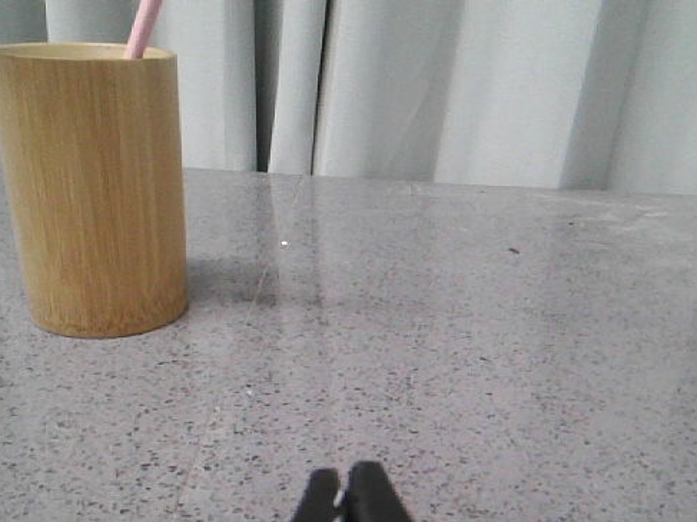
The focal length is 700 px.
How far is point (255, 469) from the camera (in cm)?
25.7
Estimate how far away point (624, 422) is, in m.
0.298
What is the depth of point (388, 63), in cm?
64.3
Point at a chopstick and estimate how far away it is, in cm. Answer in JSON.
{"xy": [145, 26], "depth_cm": 29.6}
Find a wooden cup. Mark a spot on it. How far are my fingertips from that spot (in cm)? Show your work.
Where the fingertips would meet: at (362, 519), depth ≈ 11.7 cm
Wooden cup: at (93, 188), depth ≈ 31.0 cm
Ahead = object depth − fingertip depth = 31.0 − 11.7 = 19.3 cm
Right of the fingertips ≈ -11.3 cm
Down from the fingertips ≈ -9.3 cm
Total distance = √(ahead² + right² + down²) = √(19.3² + (-11.3)² + (-9.3)²) = 24.2 cm
